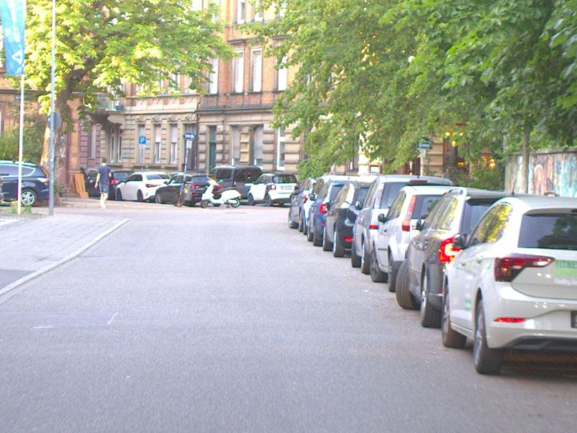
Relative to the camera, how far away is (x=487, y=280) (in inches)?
642

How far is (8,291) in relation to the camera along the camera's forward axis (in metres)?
24.0

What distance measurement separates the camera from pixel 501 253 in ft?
53.3

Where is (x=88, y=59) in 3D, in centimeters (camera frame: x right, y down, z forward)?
(-760, -593, 7507)

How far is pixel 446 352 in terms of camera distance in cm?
1726

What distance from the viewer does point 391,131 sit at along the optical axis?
50.3 m

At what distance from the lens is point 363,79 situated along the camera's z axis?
160 ft

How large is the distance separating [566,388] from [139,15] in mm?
59994

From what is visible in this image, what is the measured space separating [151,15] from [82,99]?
429 cm

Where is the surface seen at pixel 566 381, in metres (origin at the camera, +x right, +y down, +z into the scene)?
(2.14, 1.26, 15.34)

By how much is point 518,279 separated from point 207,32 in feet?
196

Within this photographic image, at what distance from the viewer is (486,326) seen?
16.1m

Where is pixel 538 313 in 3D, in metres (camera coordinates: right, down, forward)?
(1.93, 0.74, 15.39)

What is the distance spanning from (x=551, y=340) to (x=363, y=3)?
33343mm

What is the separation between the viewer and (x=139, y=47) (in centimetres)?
7347

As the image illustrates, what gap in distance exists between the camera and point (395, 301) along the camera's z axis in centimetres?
2332
